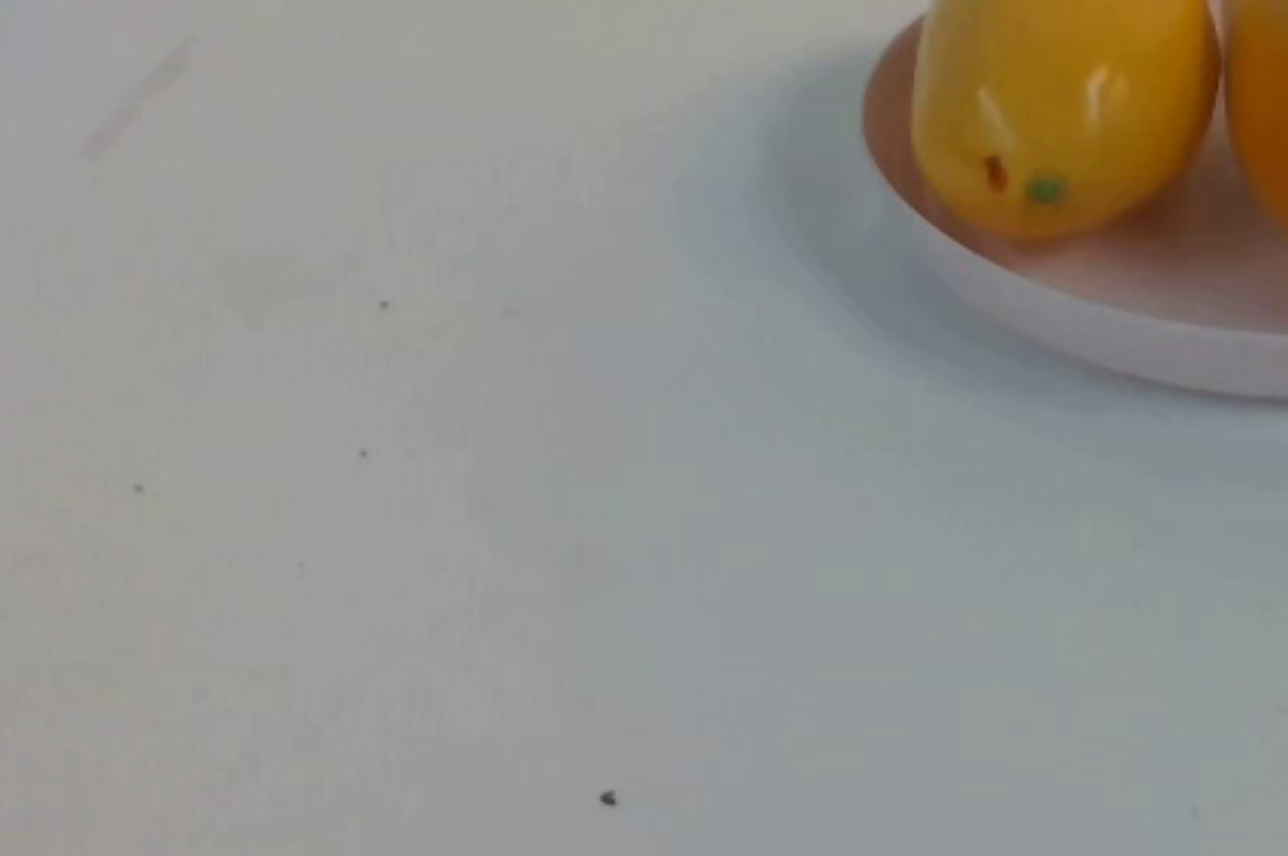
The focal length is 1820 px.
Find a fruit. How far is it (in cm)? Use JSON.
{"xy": [1069, 49], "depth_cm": 35.6}
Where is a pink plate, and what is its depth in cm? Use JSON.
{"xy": [1189, 296], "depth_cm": 38.4}
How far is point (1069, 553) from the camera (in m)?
0.328
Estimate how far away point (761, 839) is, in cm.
27.9
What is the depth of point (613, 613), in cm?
31.8
